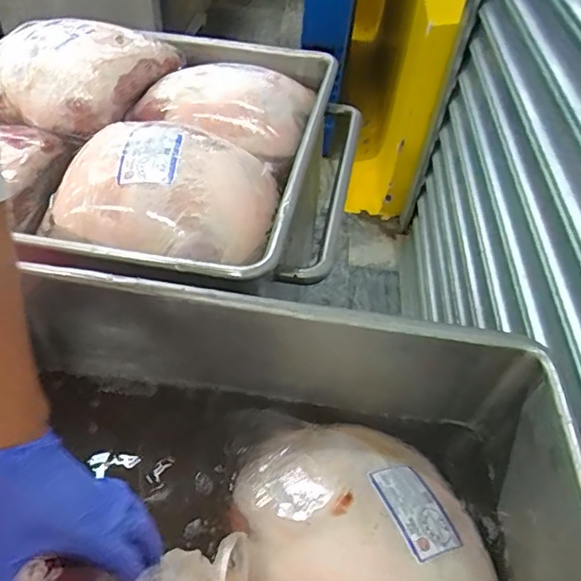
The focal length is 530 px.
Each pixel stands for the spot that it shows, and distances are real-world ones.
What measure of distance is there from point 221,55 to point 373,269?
0.79m

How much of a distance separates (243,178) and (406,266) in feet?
2.96

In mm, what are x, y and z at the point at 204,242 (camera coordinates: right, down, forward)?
(-113, -63, 702)

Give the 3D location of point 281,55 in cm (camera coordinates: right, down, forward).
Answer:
(-2.0, -49.3, 111.5)

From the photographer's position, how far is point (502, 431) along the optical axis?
68.1cm

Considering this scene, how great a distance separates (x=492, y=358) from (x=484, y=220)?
16.84 inches

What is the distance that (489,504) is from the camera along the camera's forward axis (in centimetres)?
64.3

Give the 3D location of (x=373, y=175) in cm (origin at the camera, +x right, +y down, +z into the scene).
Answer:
(29.0, -40.3, 186.0)

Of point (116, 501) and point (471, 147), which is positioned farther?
point (471, 147)

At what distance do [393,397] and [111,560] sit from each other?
16.13 inches

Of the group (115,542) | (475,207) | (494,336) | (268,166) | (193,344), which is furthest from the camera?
(475,207)

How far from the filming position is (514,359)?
0.62 m

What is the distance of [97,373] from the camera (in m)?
0.74

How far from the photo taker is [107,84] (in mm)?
905

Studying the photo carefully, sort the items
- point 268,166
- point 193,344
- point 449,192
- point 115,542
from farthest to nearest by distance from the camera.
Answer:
1. point 449,192
2. point 268,166
3. point 193,344
4. point 115,542

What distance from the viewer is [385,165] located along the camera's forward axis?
179.6cm

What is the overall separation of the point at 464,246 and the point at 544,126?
1.313 feet

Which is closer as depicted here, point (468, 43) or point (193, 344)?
point (193, 344)

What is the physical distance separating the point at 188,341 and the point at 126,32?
27.20 inches

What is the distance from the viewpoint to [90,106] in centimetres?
89.4

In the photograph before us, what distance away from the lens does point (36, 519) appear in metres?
0.39

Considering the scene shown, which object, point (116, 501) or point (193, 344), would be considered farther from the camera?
point (193, 344)

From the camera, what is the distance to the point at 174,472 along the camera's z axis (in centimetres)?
82.1
